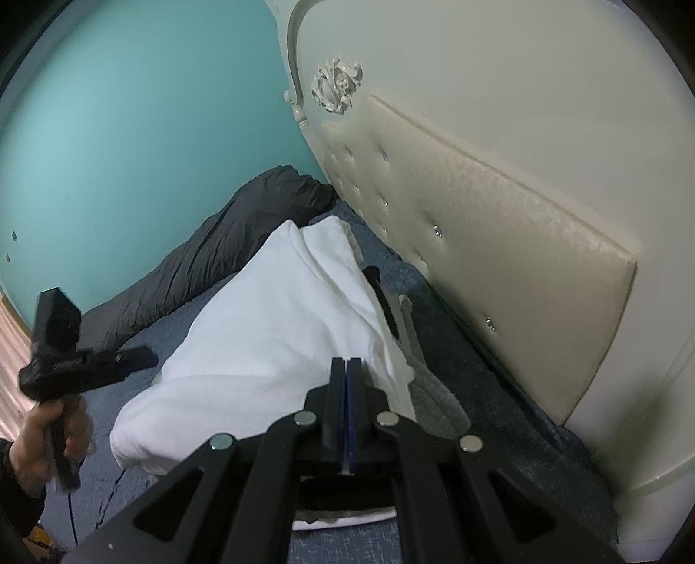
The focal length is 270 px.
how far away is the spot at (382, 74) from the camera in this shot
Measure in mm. 217 mm
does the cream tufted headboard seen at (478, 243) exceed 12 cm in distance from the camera Yes
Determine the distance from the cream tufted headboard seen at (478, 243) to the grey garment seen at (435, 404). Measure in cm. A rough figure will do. 16 cm
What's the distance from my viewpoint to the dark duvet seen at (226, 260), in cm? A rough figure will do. 94 cm
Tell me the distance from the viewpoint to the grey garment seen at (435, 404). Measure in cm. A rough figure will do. 13 cm
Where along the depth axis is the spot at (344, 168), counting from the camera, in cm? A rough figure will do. 62 cm
